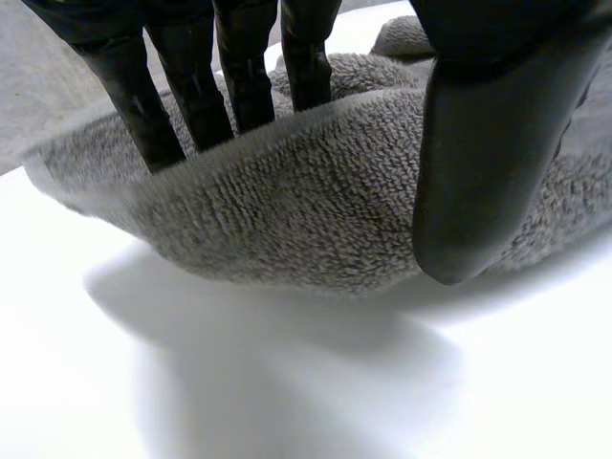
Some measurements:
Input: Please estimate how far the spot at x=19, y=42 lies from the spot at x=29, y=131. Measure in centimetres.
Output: about 12.2 cm
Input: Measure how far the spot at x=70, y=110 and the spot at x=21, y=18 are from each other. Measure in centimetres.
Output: about 12.8 cm
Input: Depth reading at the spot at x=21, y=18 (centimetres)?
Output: about 52.4 cm
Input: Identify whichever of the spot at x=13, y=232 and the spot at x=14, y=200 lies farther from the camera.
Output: the spot at x=14, y=200
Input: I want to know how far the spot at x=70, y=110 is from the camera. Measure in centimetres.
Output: about 58.9 cm
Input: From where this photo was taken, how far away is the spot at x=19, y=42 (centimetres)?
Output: about 52.9 cm
